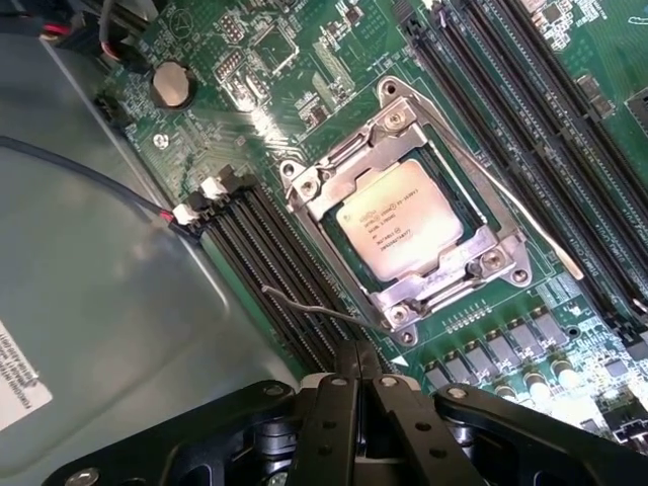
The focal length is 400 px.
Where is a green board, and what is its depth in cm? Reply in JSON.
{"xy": [289, 78], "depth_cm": 17.5}
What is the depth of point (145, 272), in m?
0.17
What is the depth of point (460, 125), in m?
0.16
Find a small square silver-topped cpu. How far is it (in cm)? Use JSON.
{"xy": [399, 222], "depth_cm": 16.6}
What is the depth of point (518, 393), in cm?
17.4
